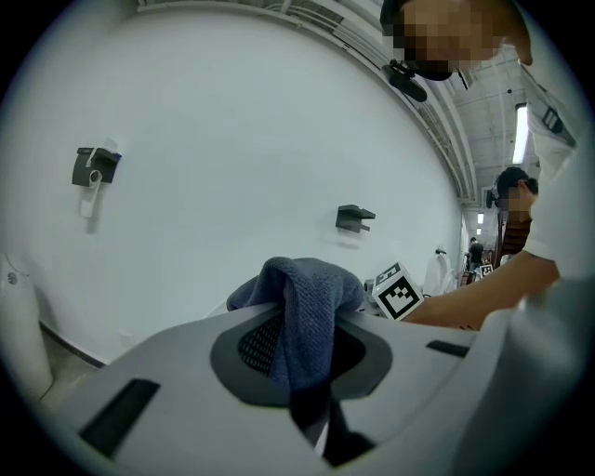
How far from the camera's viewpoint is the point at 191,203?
397 millimetres

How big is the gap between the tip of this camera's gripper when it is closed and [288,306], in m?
0.032

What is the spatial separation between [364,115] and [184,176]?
1.084 m

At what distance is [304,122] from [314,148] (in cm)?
14.0

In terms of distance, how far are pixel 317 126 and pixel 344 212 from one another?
43.8 cm

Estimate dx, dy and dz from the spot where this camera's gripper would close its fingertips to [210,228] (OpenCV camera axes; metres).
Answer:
(-0.304, -0.077, 0.320)

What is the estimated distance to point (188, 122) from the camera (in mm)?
354

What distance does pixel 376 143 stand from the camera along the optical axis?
76.8cm

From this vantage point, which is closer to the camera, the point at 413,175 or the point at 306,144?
the point at 306,144

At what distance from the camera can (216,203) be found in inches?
17.03

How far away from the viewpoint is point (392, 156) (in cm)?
85.0

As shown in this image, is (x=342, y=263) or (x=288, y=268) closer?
(x=288, y=268)

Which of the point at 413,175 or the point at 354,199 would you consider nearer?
the point at 354,199

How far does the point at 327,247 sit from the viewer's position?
632 millimetres

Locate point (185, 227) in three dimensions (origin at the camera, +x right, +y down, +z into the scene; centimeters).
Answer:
(-37.5, -2.6, 39.5)

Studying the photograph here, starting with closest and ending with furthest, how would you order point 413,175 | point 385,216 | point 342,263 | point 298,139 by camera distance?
point 298,139, point 342,263, point 385,216, point 413,175

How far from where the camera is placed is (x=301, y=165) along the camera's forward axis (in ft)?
1.820

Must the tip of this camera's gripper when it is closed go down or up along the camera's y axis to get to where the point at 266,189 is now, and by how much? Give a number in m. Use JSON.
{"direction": "up", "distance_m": 0.225}

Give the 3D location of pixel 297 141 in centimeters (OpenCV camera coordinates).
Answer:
(-0.5, -40.2, 53.9)

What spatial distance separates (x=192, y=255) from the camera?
0.409m

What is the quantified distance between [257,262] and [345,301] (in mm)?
454

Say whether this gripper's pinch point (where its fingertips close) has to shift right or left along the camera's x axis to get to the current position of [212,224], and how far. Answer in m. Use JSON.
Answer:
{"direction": "left", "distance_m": 0.298}

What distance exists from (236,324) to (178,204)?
1.657 ft

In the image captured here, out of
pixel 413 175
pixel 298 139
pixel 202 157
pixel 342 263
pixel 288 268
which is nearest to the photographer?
pixel 288 268

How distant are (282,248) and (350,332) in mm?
486

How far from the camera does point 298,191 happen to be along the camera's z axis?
55.6 centimetres

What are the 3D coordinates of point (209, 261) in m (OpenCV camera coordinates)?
(-0.305, 0.092, 0.433)
